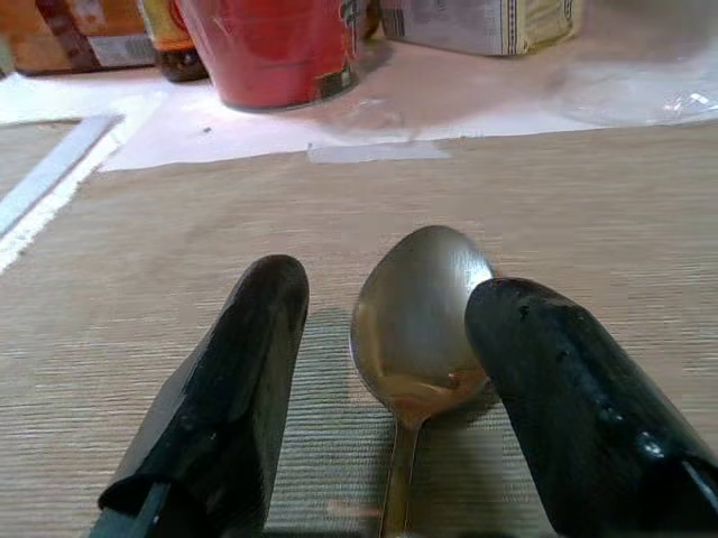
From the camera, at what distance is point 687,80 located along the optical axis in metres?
0.246

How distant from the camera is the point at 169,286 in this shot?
165mm

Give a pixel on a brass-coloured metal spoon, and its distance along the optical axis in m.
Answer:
(417, 319), 0.125 m

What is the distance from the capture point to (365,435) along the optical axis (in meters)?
0.112

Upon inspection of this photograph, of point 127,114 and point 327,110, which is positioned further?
point 127,114

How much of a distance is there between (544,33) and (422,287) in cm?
27.6

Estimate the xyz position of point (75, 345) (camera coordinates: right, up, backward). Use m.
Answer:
(-0.093, -0.027, -0.148)

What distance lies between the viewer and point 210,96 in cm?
33.5

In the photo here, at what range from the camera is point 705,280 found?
0.136m

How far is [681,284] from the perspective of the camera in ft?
0.446

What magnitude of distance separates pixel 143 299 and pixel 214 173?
9.3 cm

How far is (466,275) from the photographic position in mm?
135

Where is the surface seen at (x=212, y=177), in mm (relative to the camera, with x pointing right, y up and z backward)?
(-74, 44, -229)

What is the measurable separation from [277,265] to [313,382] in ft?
0.135

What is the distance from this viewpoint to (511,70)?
0.300 m

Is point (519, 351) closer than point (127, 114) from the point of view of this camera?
Yes

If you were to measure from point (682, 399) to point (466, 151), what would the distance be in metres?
0.143

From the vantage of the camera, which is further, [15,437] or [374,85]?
[374,85]
